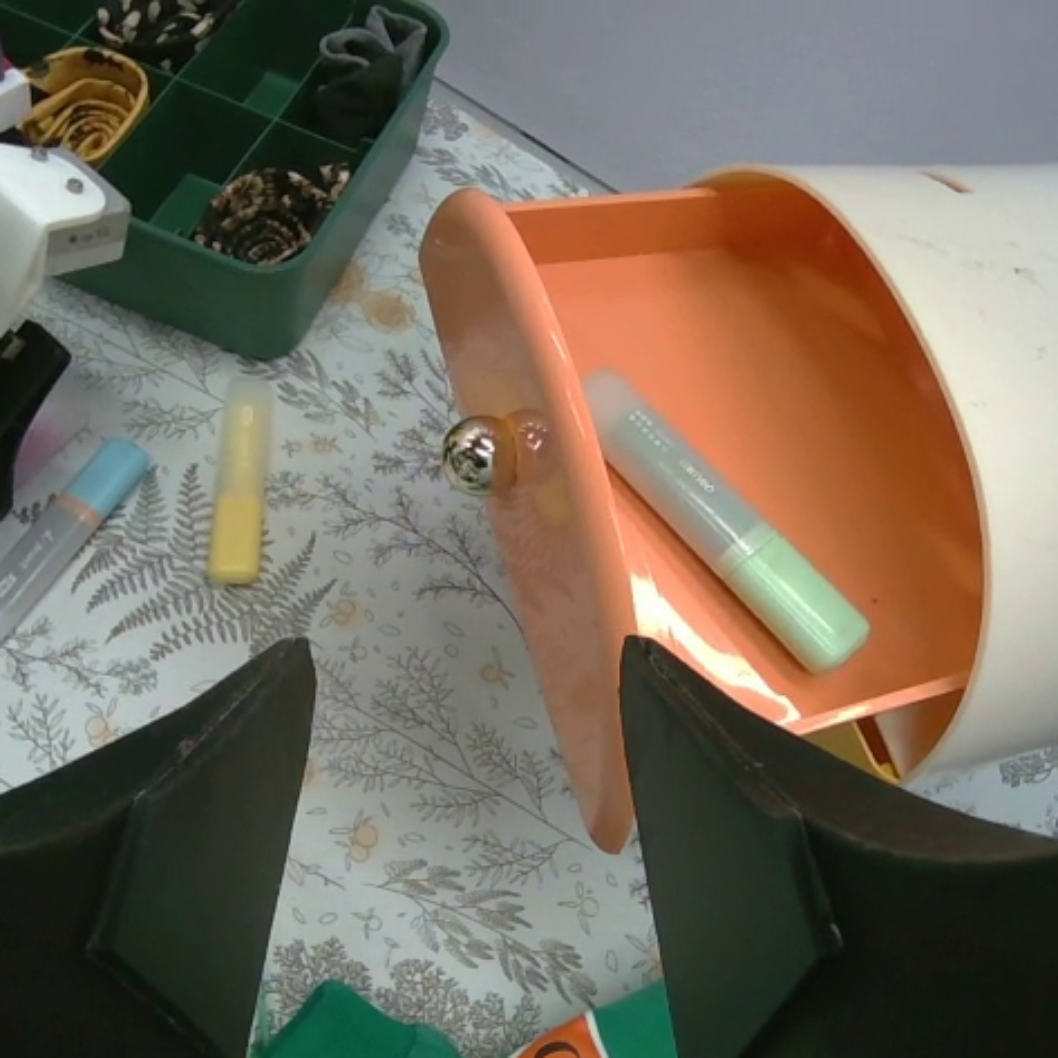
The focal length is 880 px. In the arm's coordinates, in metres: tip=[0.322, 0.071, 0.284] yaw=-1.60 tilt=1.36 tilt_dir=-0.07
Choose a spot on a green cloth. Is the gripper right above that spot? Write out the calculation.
Green cloth: at (341, 1034)
Where the gripper would land: (353, 874)
Gap right in the picture ~ -0.002 m
Gap up in the picture ~ -0.062 m
Picture right, in the arm's axes = (cos(yaw), sin(yaw)) = (cos(-1.60), sin(-1.60)) = (-0.029, -1.000)
Picture up, in the arm's axes = (-sin(yaw), cos(yaw)) = (1.000, -0.029)
Move = gap right * picture right + gap up * picture up = -0.002 * (-0.029, -1.000) + (-0.062) * (1.000, -0.029) = (-0.062, 0.004) m
New position = tip + move = (0.322, 0.071) + (-0.062, 0.004) = (0.260, 0.075) m
Length of the move = sqrt((-0.062)**2 + 0.004**2) = 0.062 m
Lined up (within 0.02 m)? 0.062 >= 0.02, so no
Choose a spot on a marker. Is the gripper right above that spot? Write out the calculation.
Marker: at (65, 524)
Where the gripper would land: (353, 874)
Gap right in the picture ~ -0.145 m
Gap up in the picture ~ 0.147 m
Picture right, in the arm's axes = (cos(yaw), sin(yaw)) = (cos(-1.60), sin(-1.60)) = (-0.029, -1.000)
Picture up, in the arm's axes = (-sin(yaw), cos(yaw)) = (1.000, -0.029)
Move = gap right * picture right + gap up * picture up = -0.145 * (-0.029, -1.000) + 0.147 * (1.000, -0.029) = (0.151, 0.141) m
New position = tip + move = (0.322, 0.071) + (0.151, 0.141) = (0.473, 0.212) m
Length of the move = sqrt(0.151**2 + 0.141**2) = 0.207 m
Lined up (within 0.02 m)? 0.207 >= 0.02, so no
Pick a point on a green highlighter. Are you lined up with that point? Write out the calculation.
Green highlighter: at (763, 569)
Where the gripper would land: (353, 874)
Gap right in the picture ~ 0.103 m
Gap up in the picture ~ 0.063 m
Picture right, in the arm's axes = (cos(yaw), sin(yaw)) = (cos(-1.60), sin(-1.60)) = (-0.029, -1.000)
Picture up, in the arm's axes = (-sin(yaw), cos(yaw)) = (1.000, -0.029)
Move = gap right * picture right + gap up * picture up = 0.103 * (-0.029, -1.000) + 0.063 * (1.000, -0.029) = (0.060, -0.105) m
New position = tip + move = (0.322, 0.071) + (0.060, -0.105) = (0.382, -0.034) m
Length of the move = sqrt(0.060**2 + (-0.105)**2) = 0.121 m
Lined up (within 0.02 m)? 0.121 >= 0.02, so no
